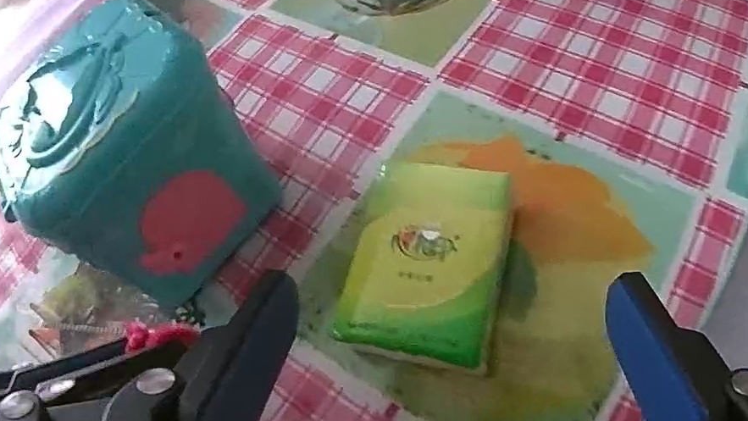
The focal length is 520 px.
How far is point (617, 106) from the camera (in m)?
0.206
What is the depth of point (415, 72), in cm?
23.0
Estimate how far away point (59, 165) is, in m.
0.116
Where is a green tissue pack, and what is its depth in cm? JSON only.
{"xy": [426, 276], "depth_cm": 15.0}
